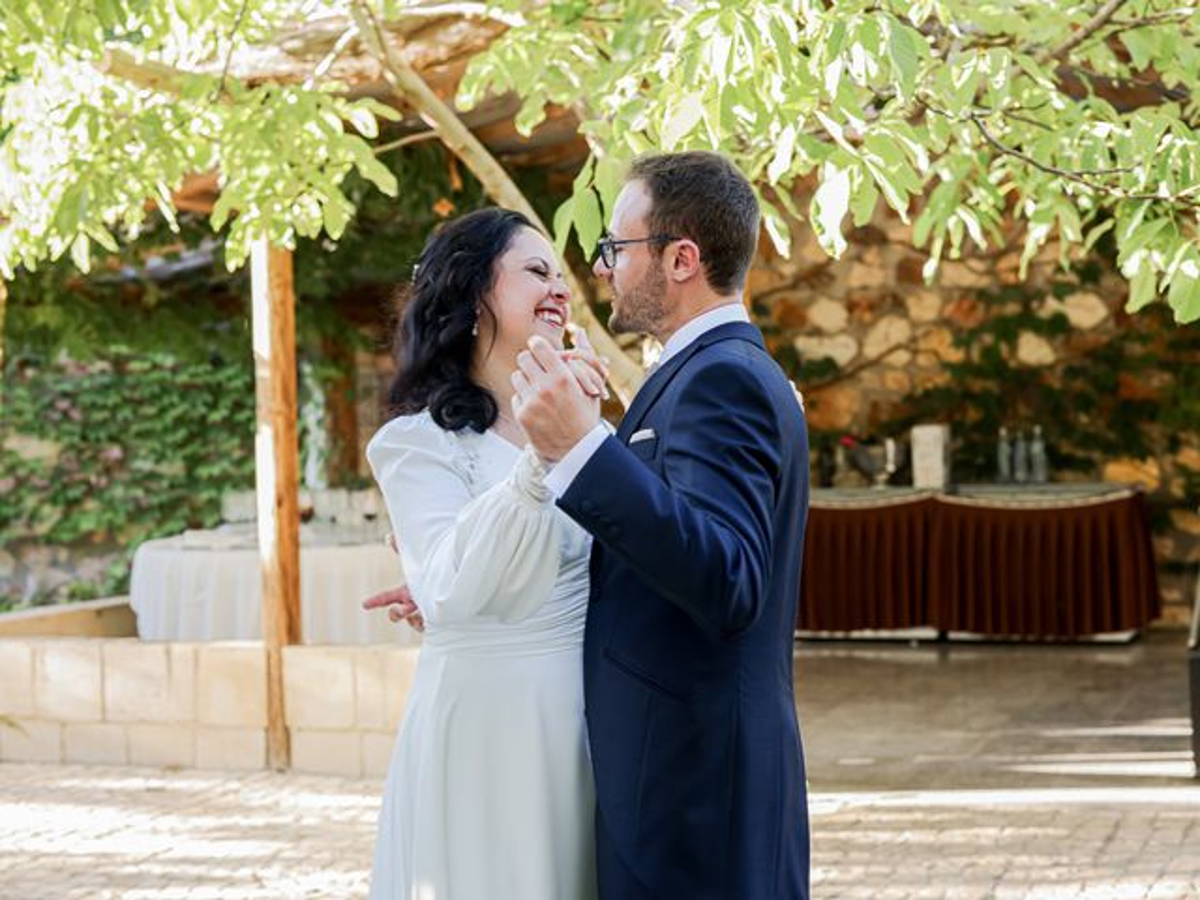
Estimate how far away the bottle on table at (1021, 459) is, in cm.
1023.4
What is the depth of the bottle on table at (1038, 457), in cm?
1018.8
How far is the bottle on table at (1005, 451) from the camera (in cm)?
1027.3
